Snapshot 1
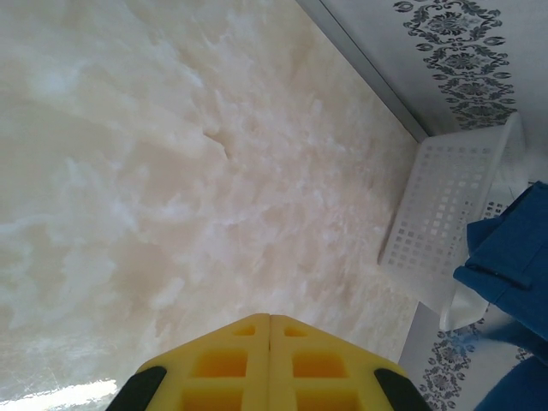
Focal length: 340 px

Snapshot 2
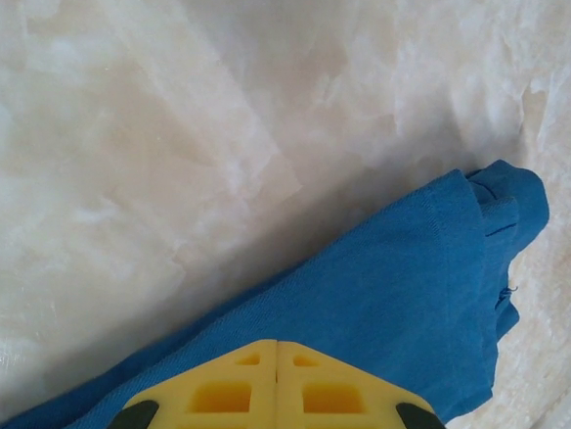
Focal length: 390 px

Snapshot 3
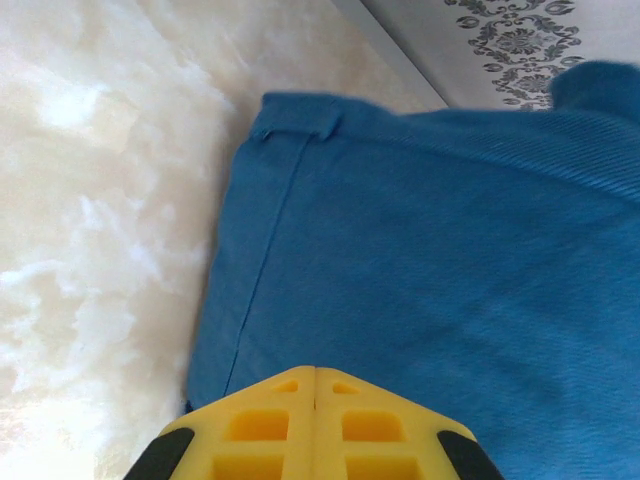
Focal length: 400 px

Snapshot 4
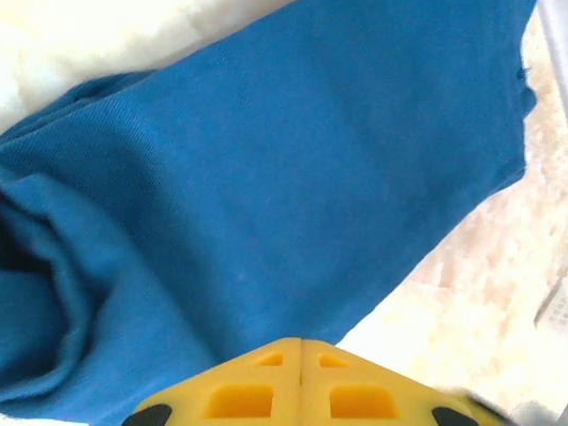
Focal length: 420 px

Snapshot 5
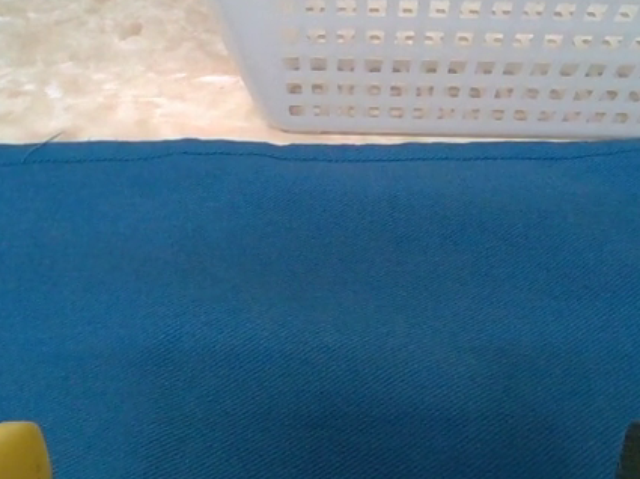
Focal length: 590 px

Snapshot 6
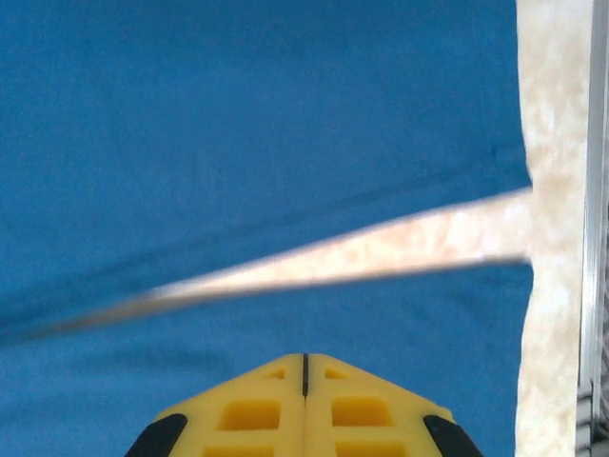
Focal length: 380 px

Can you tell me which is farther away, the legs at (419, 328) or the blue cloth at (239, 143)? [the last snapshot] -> the legs
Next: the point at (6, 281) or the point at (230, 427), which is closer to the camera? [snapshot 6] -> the point at (230, 427)
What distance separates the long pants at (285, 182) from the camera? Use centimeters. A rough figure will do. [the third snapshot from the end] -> 28 centimeters
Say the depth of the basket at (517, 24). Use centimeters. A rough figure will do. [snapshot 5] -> 20 centimeters
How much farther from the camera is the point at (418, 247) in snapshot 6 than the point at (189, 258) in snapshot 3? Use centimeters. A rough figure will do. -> 5 centimeters
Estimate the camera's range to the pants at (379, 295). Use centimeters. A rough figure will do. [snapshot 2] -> 22 centimeters
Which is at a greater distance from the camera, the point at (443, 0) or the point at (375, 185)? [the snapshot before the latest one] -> the point at (375, 185)
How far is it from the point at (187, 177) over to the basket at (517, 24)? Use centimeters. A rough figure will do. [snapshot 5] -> 14 centimeters
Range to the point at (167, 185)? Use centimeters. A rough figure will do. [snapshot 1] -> 20 centimeters
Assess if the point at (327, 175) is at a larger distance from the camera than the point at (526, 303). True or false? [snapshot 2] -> false
